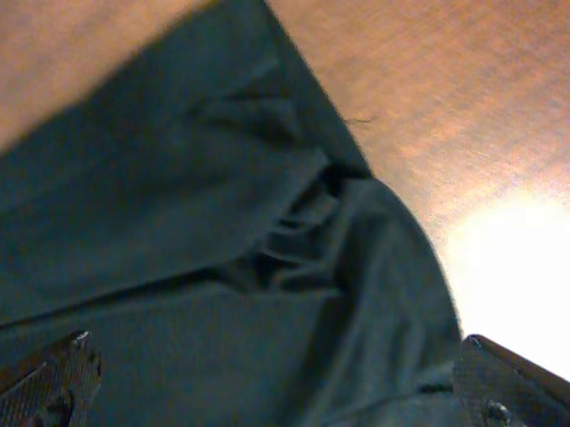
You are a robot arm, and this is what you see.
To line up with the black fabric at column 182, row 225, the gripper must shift left.
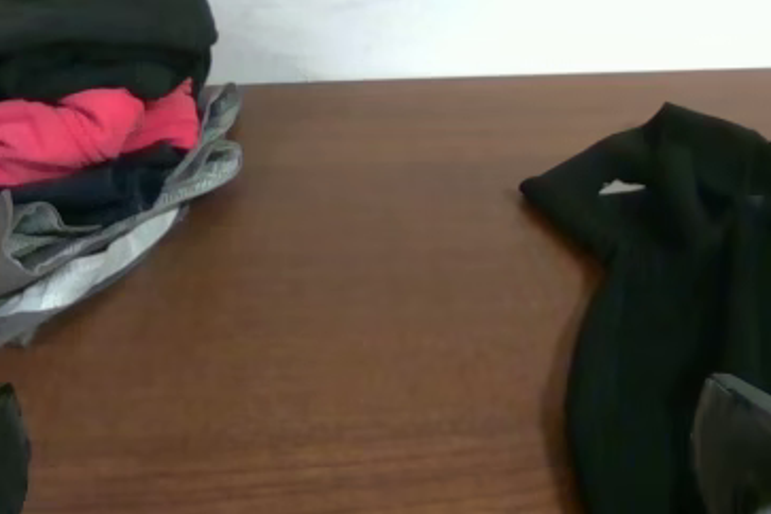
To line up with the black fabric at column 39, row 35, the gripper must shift left.
